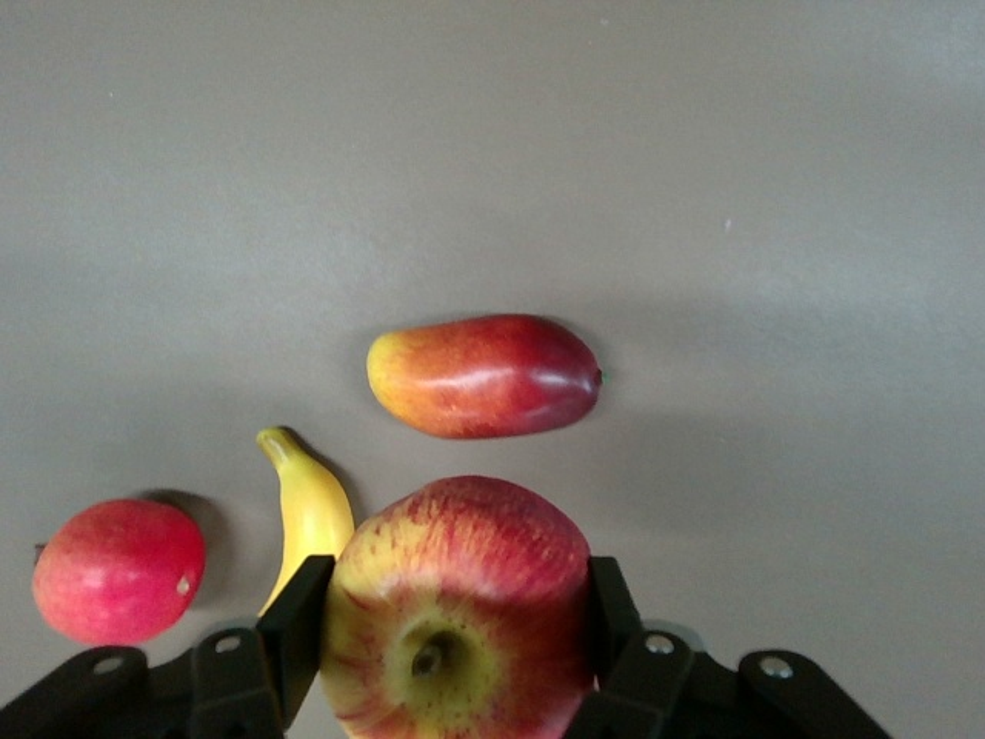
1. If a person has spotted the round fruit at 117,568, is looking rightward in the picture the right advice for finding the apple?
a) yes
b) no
a
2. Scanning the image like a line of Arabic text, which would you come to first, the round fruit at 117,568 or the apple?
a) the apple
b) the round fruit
a
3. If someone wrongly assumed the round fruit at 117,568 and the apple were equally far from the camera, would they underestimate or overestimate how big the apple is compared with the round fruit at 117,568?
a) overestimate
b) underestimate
a
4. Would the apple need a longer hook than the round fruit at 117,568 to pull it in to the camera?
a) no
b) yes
a
